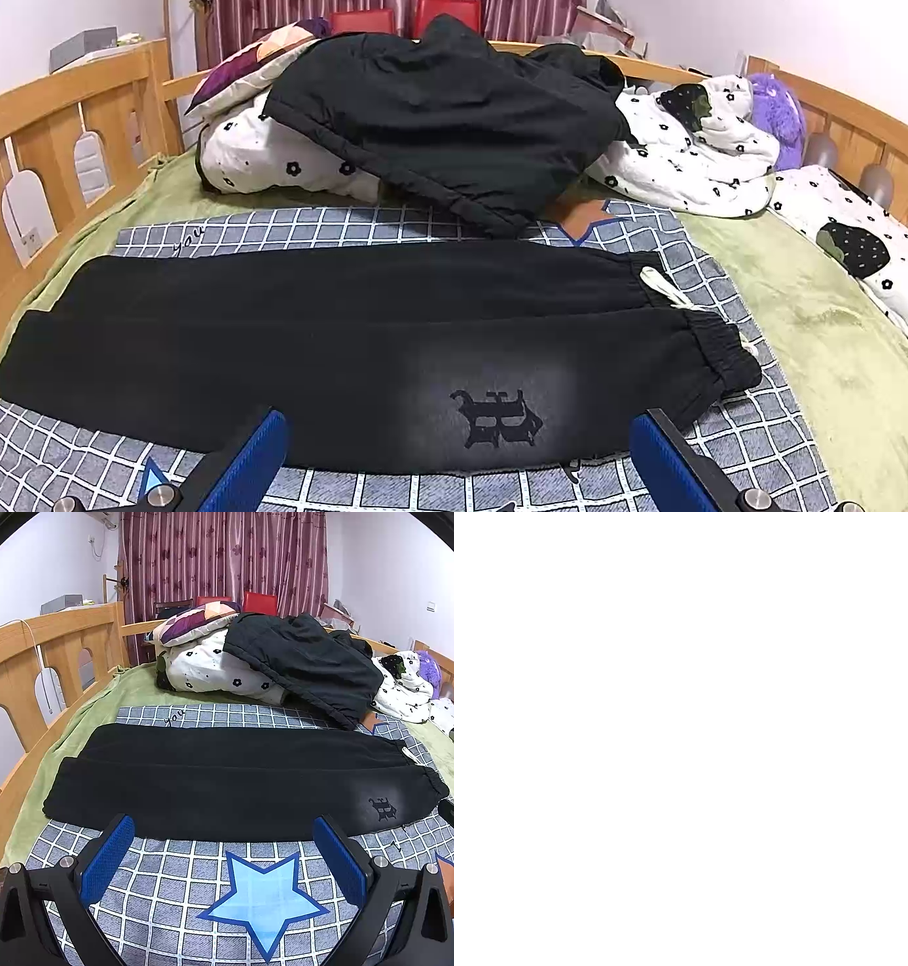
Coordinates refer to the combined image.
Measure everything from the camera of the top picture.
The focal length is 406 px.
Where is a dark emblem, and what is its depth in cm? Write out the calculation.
Location: (498, 417)
Endpoints: (465, 419), (540, 417)
Apparent size = sqrt((540 - 465)^2 + (419 - 417)^2) = 75 px
Physical size ≈ 6.0 cm
Distance = focal length * physical size / apparent size = 406 * 6.0 / 75 = 32.5 cm
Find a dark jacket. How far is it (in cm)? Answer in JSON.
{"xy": [452, 124], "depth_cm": 52.9}
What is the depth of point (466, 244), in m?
0.54
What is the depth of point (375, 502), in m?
0.26
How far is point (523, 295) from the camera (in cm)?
45.6
